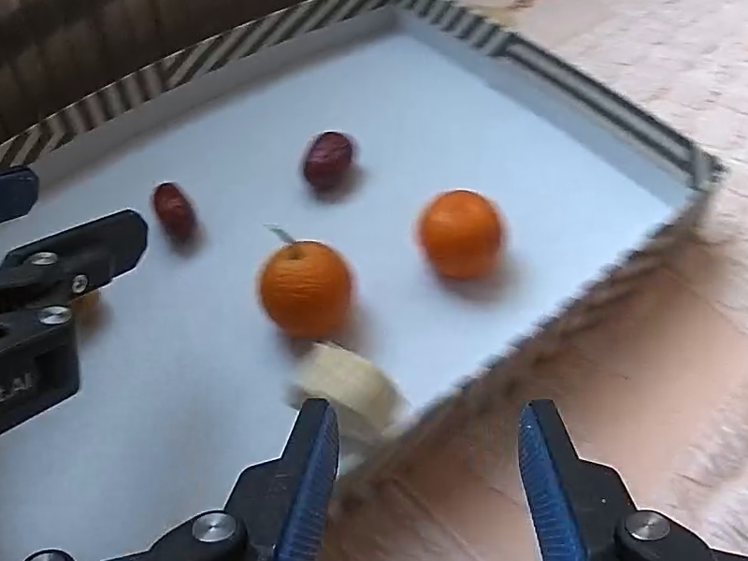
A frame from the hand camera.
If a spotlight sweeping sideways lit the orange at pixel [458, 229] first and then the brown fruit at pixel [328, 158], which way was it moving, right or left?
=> Left
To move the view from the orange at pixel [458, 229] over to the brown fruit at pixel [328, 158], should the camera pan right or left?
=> Left
